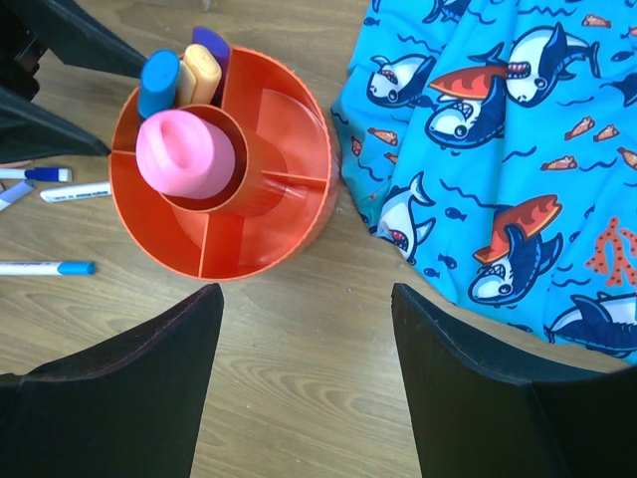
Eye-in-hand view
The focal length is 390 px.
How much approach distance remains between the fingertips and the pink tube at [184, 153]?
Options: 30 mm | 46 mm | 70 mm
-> 70 mm
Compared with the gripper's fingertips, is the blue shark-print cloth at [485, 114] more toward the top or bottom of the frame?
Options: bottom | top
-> top
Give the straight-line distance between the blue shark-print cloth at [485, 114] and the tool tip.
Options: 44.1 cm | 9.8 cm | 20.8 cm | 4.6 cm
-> 20.8 cm
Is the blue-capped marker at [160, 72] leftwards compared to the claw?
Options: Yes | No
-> Yes
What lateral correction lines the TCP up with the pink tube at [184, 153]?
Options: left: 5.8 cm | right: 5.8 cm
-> left: 5.8 cm
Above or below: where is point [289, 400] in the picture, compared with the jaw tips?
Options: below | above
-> below
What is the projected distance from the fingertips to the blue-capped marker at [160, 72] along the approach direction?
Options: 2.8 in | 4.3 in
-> 4.3 in
